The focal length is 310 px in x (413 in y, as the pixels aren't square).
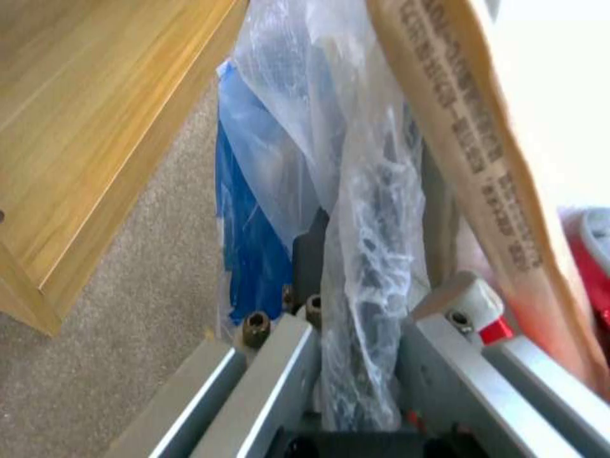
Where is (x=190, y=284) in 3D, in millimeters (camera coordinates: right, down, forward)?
(-168, 59, 463)

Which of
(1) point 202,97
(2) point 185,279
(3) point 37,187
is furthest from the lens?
(1) point 202,97

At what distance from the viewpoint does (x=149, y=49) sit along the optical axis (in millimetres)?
478

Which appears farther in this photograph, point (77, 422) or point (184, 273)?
point (184, 273)

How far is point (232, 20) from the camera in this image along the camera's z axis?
0.620m

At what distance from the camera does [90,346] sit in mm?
397

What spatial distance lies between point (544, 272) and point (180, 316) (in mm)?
436

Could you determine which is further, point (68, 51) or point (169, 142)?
point (169, 142)

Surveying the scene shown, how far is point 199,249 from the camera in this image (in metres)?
0.487

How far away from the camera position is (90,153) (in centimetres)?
38.5

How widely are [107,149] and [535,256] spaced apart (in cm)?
45.1

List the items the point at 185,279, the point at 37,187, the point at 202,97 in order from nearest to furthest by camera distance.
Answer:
the point at 37,187 → the point at 185,279 → the point at 202,97

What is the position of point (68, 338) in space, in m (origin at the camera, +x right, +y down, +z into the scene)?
(-0.299, 0.101, 0.391)

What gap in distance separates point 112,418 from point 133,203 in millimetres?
226

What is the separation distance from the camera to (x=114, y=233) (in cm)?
44.3

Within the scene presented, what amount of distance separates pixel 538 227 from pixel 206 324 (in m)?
0.430

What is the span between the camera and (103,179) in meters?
0.379

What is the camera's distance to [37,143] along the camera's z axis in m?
0.370

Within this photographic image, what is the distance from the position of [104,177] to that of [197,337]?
198mm

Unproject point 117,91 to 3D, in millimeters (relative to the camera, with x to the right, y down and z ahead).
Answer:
(-261, -148, 431)

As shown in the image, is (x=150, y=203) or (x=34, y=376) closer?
(x=34, y=376)

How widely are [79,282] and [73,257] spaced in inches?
1.89

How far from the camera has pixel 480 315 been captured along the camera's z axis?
0.327 ft
